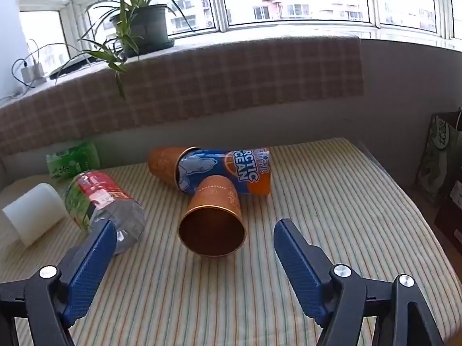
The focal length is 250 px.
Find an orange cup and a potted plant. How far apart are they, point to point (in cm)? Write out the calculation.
Orange cup: at (212, 226), depth ≈ 27.7 cm
Potted plant: at (139, 20), depth ≈ 49.1 cm
Offset across the image ≈ 42.3 cm
Depth offset = 49.1 - 27.7 = 21.4 cm
Straight-line distance = √(offset across the image² + depth offset²) = √(42.3² + 21.4²) = 47.4 cm
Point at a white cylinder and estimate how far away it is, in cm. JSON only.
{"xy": [39, 208], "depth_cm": 31.1}
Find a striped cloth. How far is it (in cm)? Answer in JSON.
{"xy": [176, 327], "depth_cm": 18.9}
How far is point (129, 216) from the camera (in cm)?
27.5
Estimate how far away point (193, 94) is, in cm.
44.3
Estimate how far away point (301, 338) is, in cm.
15.3
